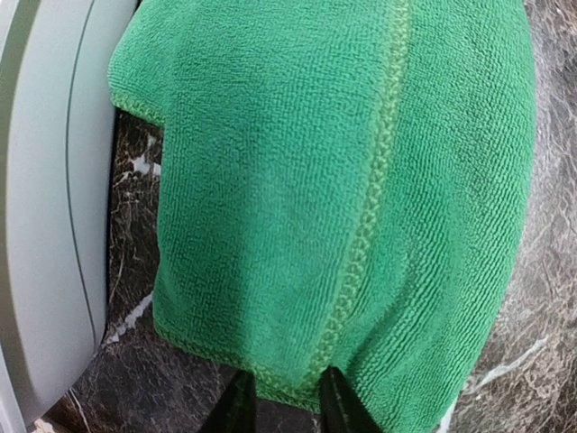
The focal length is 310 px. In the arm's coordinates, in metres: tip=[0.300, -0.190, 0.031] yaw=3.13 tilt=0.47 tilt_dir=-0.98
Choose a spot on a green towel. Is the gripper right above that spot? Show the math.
Green towel: at (347, 157)
Spot straight below the gripper: (288, 381)
Offset right in the picture ≈ 0.019 m
Offset up in the picture ≈ 0.069 m
Picture right, in the arm's axes = (cos(yaw), sin(yaw)) = (cos(3.13), sin(3.13)) = (-1.000, 0.012)
Picture up, in the arm's axes = (-sin(yaw), cos(yaw)) = (-0.012, -1.000)
Move = offset right × picture right + offset up × picture up = 0.019 × (-1.000, 0.012) + 0.069 × (-0.012, -1.000) = (-0.020, -0.069) m
Target = tip + move = (0.300, -0.190) + (-0.020, -0.069) = (0.280, -0.259) m
Distance to move = √((-0.020)² + (-0.069)²) = 0.072 m
Lined up (within 0.02 m)? 0.072 ≥ 0.02, so no
